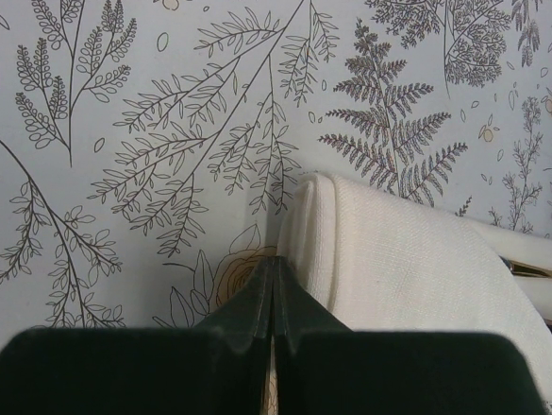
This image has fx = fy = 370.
The z-distance from the camera to the spot at (214, 170) is fifteen centimetres.
Judging by eye, the spot at (100, 315) is thirteen centimetres from the camera.
Relative to the camera, the spot at (98, 129) sits at a depth of thirteen centimetres.
Of the spot at (298, 8) and the spot at (102, 17), the camera is farther from the spot at (298, 8).
The camera depth at the spot at (345, 190) is fifteen centimetres.
The spot at (125, 223) appears at a camera distance of thirteen centimetres.
